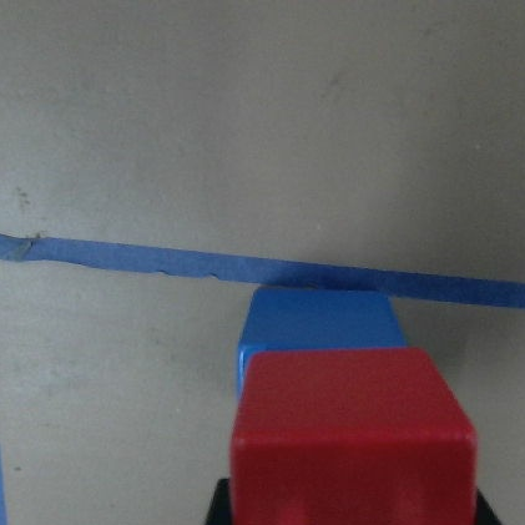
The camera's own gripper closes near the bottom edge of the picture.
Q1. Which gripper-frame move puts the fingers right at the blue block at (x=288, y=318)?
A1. left 0.016 meters, then up 0.050 meters, then forward 0.027 meters

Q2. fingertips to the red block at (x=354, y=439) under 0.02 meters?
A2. no

